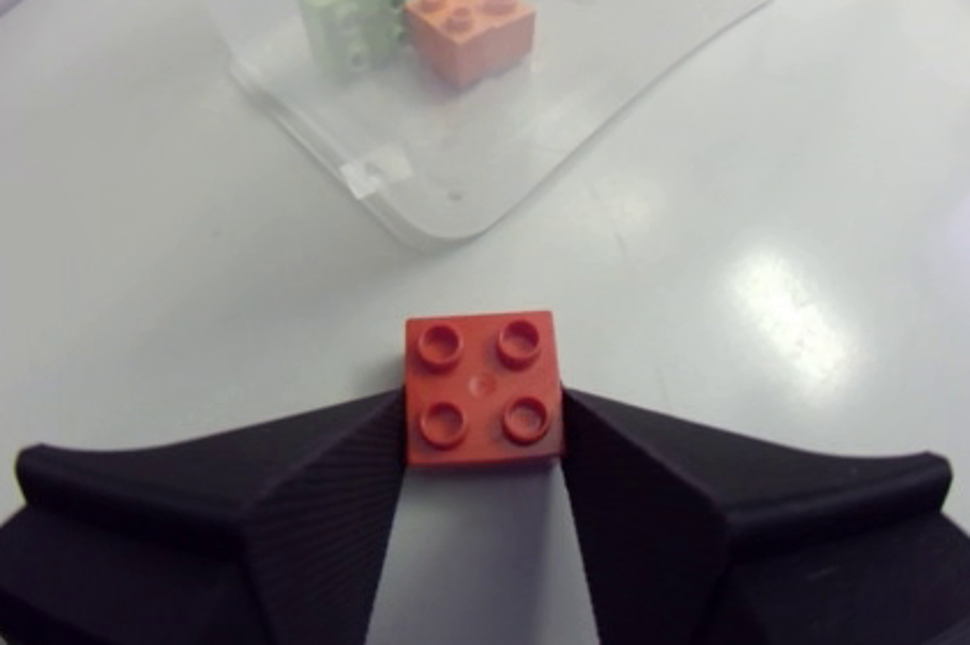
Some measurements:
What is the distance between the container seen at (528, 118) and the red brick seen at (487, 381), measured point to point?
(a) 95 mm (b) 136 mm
a
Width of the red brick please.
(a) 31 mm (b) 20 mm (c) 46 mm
a
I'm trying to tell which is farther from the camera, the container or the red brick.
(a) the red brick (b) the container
b
